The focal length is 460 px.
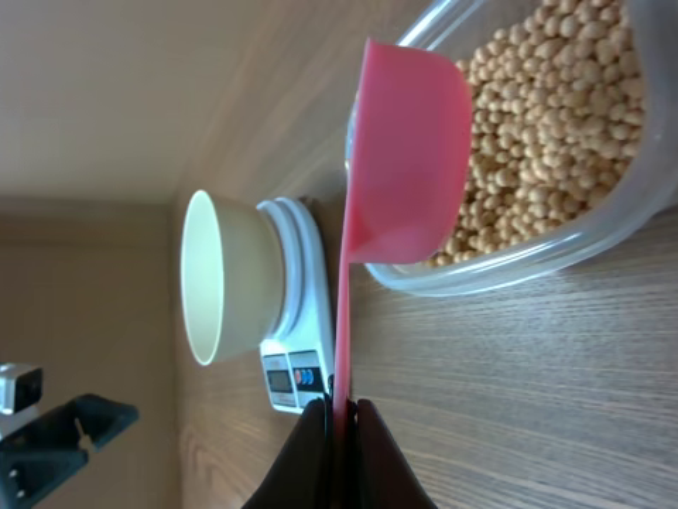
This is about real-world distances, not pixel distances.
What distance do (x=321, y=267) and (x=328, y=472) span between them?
34.7 centimetres

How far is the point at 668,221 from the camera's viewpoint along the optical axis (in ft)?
0.59

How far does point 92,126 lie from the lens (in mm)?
782

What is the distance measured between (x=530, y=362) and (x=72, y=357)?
108.4cm

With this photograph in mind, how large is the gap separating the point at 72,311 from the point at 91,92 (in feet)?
1.89

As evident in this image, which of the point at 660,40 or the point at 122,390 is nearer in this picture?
the point at 660,40

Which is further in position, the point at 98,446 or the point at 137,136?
the point at 137,136

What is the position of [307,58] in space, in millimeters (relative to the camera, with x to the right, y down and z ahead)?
(-32, -201, 469)

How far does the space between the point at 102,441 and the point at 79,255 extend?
680 millimetres

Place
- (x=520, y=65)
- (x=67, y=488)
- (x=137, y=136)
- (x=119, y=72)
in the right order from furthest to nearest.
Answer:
(x=67, y=488)
(x=137, y=136)
(x=119, y=72)
(x=520, y=65)

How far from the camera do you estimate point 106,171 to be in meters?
0.95

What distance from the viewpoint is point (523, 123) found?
0.20 metres

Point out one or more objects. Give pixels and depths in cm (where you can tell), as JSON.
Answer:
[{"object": "scale", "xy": [295, 375], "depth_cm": 45.1}, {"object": "tan beans", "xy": [560, 115], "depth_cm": 18.1}, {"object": "white bowl", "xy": [213, 276]}, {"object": "pink scoop", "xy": [407, 156], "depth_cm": 11.5}]

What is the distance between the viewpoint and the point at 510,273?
0.545ft

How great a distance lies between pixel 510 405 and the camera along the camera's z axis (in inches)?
9.79

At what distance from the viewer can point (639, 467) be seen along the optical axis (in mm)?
191

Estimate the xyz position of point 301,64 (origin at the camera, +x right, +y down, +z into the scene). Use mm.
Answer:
(-39, -201, 483)

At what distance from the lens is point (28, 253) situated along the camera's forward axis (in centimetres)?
103.1
